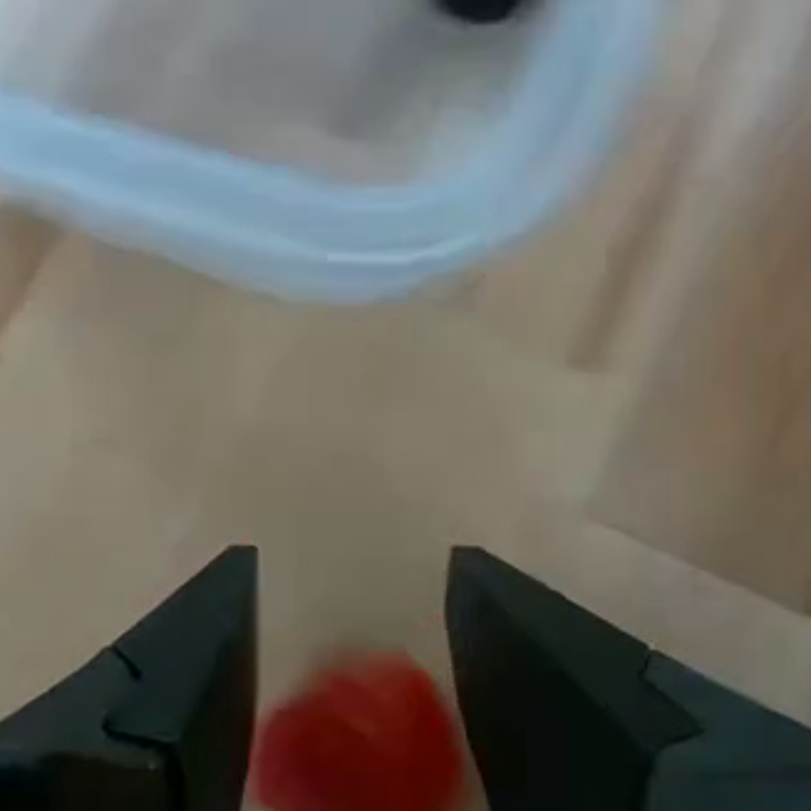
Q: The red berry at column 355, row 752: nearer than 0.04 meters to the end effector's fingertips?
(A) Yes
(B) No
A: (A) Yes
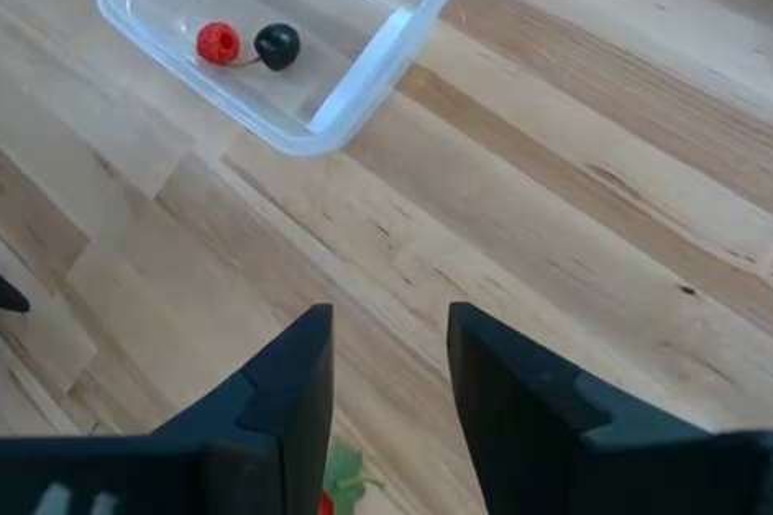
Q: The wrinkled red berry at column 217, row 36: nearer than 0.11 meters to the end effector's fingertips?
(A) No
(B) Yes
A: (A) No
